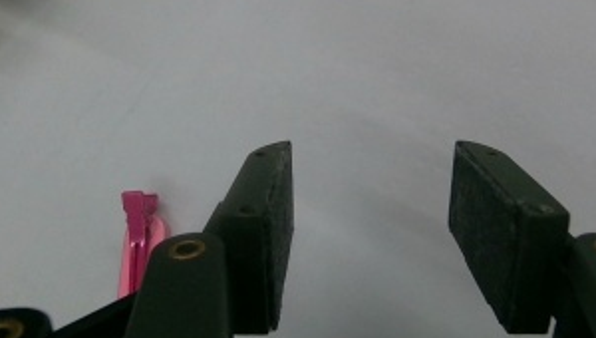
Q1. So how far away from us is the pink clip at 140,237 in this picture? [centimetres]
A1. ~14.9cm

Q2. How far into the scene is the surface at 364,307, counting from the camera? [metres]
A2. ~0.134m

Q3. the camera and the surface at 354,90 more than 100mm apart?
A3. yep

